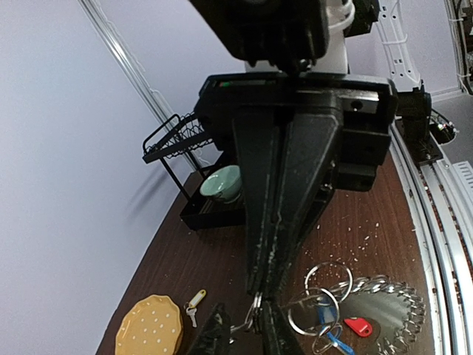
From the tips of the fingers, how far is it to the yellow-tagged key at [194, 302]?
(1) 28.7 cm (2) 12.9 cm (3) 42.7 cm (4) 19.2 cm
(3) 42.7 cm

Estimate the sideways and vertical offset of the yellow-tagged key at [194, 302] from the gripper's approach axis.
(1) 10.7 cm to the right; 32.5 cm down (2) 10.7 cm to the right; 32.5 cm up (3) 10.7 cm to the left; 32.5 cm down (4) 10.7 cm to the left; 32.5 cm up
(3) 10.7 cm to the left; 32.5 cm down

